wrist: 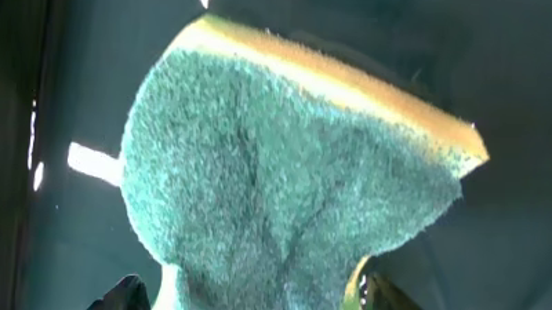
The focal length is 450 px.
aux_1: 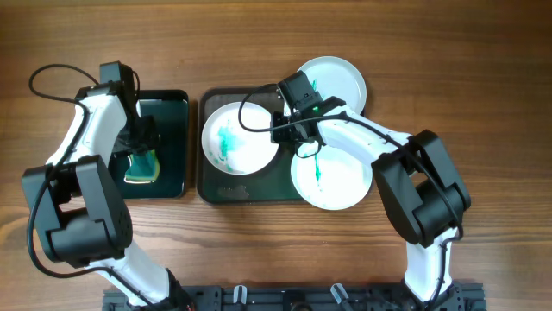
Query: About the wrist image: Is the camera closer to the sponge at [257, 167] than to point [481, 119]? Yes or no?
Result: yes
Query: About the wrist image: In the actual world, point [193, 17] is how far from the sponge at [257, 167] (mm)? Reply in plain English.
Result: Best guess: 45 millimeters.
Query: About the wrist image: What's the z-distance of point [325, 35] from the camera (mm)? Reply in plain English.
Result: Point [325, 35] sits about 105 millimeters away.
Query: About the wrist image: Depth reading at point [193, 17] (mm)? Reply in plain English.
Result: Roughly 107 millimeters.
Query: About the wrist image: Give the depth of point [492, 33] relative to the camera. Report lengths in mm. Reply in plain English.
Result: Close to 100 millimeters.
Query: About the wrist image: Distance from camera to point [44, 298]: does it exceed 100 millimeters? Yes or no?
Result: yes
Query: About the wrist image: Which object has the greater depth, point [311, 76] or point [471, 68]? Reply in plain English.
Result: Looks like point [471, 68].
